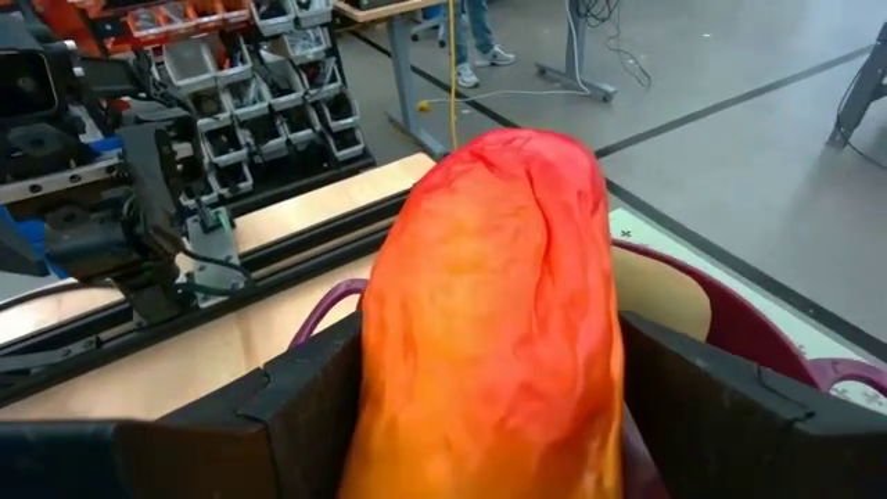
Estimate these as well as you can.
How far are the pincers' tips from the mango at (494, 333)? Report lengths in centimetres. 2.8 centimetres.
